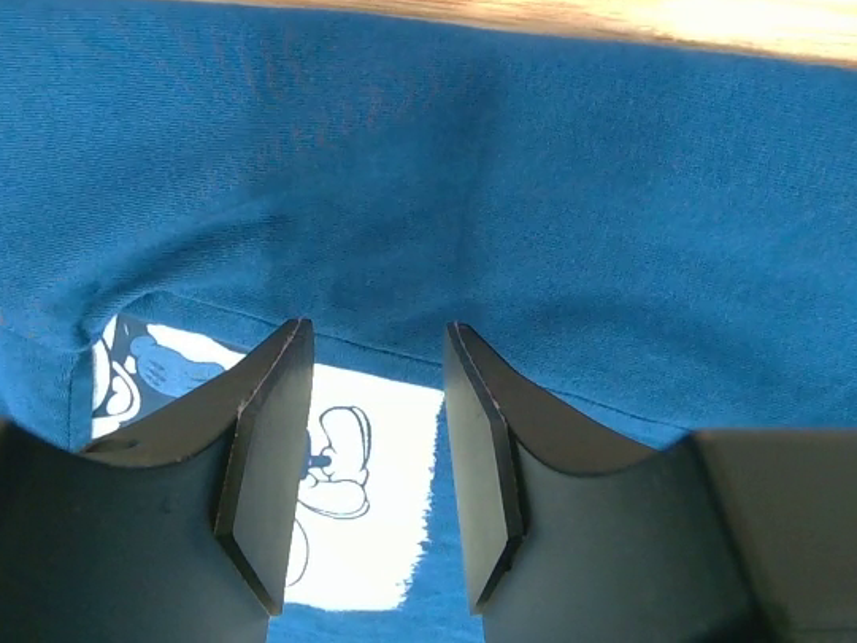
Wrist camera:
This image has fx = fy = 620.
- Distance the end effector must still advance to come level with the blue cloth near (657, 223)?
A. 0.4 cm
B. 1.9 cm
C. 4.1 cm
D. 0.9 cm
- B
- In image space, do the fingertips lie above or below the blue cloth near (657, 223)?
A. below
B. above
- A
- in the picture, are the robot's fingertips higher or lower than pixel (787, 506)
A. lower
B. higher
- B
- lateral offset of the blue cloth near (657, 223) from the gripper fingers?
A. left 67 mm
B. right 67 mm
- B
